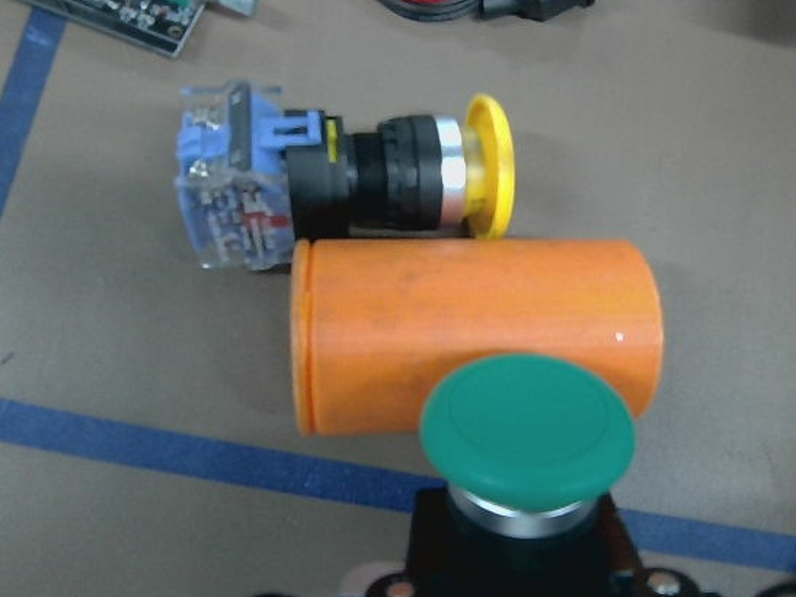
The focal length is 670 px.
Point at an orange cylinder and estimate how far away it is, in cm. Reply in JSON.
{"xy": [390, 313], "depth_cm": 14.4}
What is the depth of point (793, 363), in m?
0.202
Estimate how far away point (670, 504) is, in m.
0.188
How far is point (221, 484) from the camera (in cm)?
17.2
